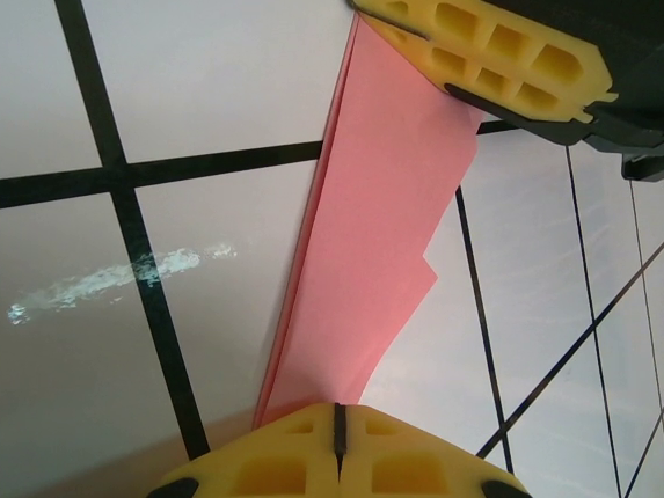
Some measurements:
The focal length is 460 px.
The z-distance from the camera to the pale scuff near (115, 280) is 0.07 m.
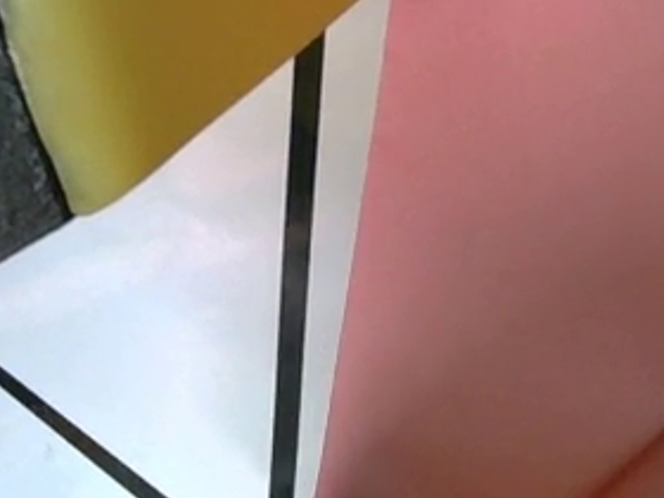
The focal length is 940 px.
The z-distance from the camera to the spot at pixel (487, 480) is 0.08 m.
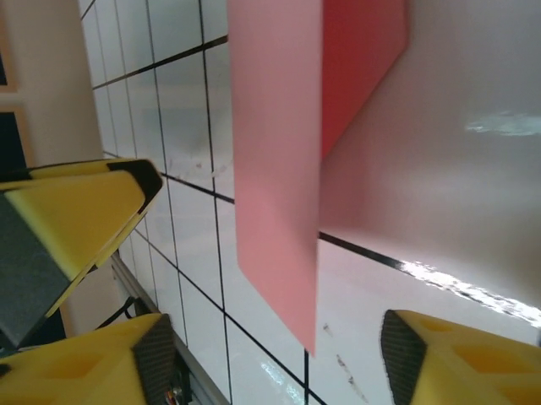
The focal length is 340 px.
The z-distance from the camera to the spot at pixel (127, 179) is 0.13 m.
